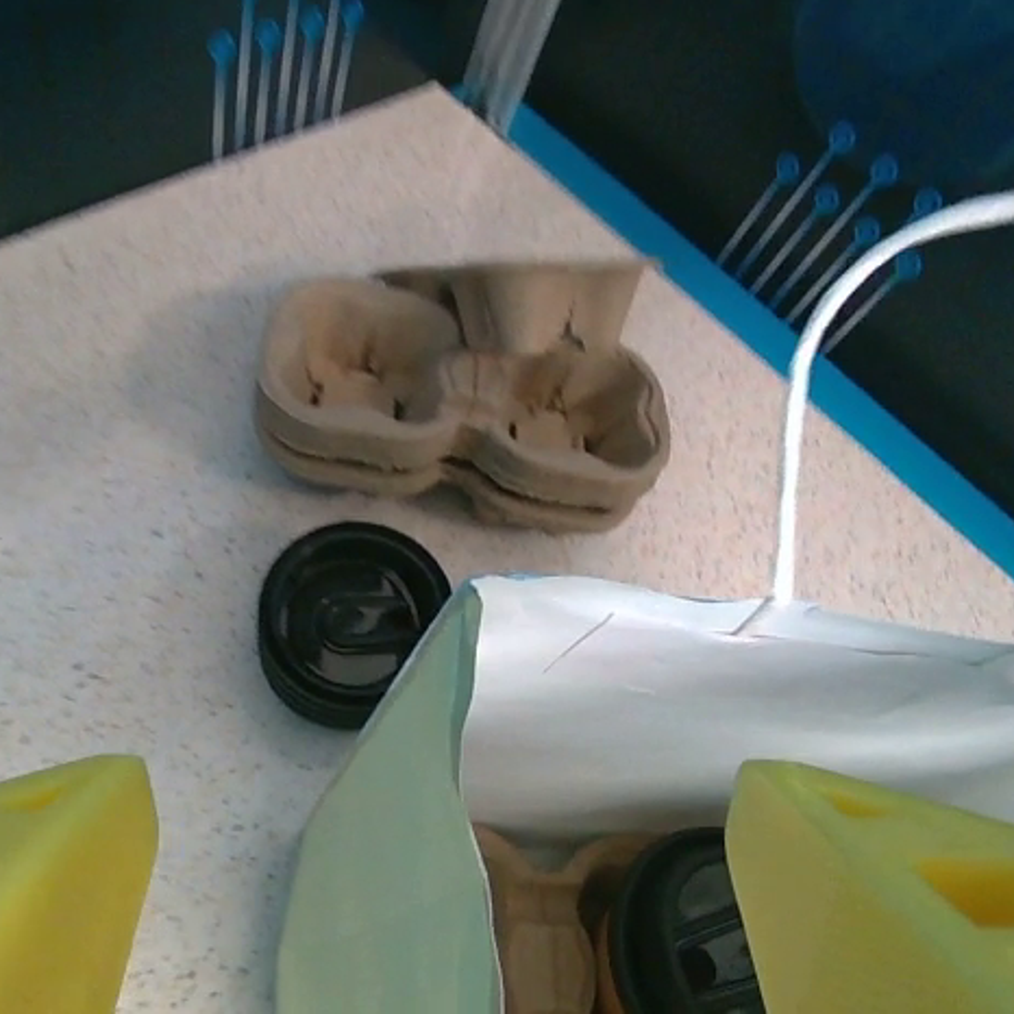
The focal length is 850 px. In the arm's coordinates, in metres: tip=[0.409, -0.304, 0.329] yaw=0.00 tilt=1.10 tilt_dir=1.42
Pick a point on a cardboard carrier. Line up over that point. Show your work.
Cardboard carrier: at (536, 917)
Where the gripper would land: (233, 994)
Offset right in the image ≈ 0.117 m
Offset up in the image ≈ 0.028 m
Image right, in the arm's axes = (cos(yaw), sin(yaw)) = (cos(0.00), sin(0.00)) = (1.000, 0.000)
Image up, in the arm's axes = (-sin(yaw), cos(yaw)) = (0.000, 1.000)
Move = offset right × image right + offset up × image up = 0.117 × (1.000, 0.000) + 0.028 × (0.000, 1.000) = (0.117, 0.028) m
Goal = tip + move = (0.409, -0.304) + (0.117, 0.028) = (0.526, -0.276) m
Distance to move = √(0.117² + 0.028²) = 0.120 m
Already lined up (within 0.02 m)? 0.120 ≥ 0.02, so no
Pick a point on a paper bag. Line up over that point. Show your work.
Paper bag: at (753, 697)
Where the gripper would land: (233, 994)
Offset right in the image ≈ 0.113 m
Offset up in the image ≈ 0.059 m
Image right, in the arm's axes = (cos(yaw), sin(yaw)) = (cos(0.00), sin(0.00)) = (1.000, 0.000)
Image up, in the arm's axes = (-sin(yaw), cos(yaw)) = (0.000, 1.000)
Move = offset right × image right + offset up × image up = 0.113 × (1.000, 0.000) + 0.059 × (0.000, 1.000) = (0.113, 0.059) m
Goal = tip + move = (0.409, -0.304) + (0.113, 0.059) = (0.522, -0.245) m
Distance to move = √(0.113² + 0.059²) = 0.127 m
Already lined up (within 0.02 m)? 0.127 ≥ 0.02, so no
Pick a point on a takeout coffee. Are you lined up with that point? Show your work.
Takeout coffee: at (684, 930)
Where the gripper would land: (233, 994)
Offset right in the image ≈ 0.145 m
Offset up in the image ≈ 0.016 m
Image right, in the arm's axes = (cos(yaw), sin(yaw)) = (cos(0.00), sin(0.00)) = (1.000, 0.000)
Image up, in the arm's axes = (-sin(yaw), cos(yaw)) = (0.000, 1.000)
Move = offset right × image right + offset up × image up = 0.145 × (1.000, 0.000) + 0.016 × (0.000, 1.000) = (0.145, 0.016) m
Goal = tip + move = (0.409, -0.304) + (0.145, 0.016) = (0.554, -0.288) m
Distance to move = √(0.145² + 0.016²) = 0.146 m
Lined up (within 0.02 m)? 0.146 ≥ 0.02, so no
